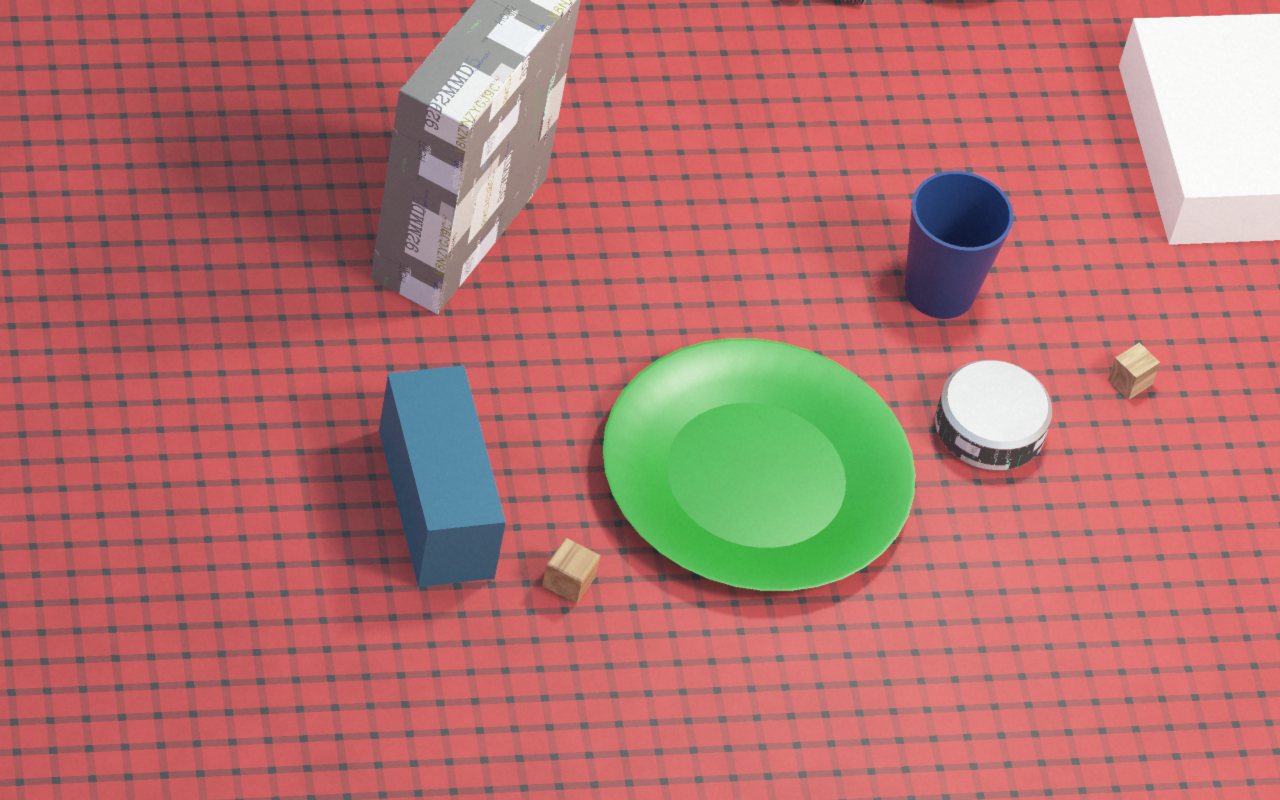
### What is the distance between the camera and the block seen at (x=441, y=476)? [m]
It's roughly 3.90 m from the lens.

### how far away is the block seen at (x=441, y=476) from the can seen at (x=993, y=415)
[m]
I'd say 0.44 m.

### Tell me the distance between the camera and the can seen at (x=993, y=415). [m]
The can seen at (x=993, y=415) sits about 4.05 m away.

### Camera-to-box seen at (x=471, y=143) range? [m]
The box seen at (x=471, y=143) sits about 3.94 m away.

### distance camera the point at (x=70, y=628)
[m]
Looks like 3.86 m.

### What's the as-the-crow-flies distance from the point at (x=70, y=628) to the box seen at (x=471, y=143)? [m]
Around 0.46 m.

### From the camera, how far is the point at (x=312, y=61)? [m]
I'd estimate 4.22 m.

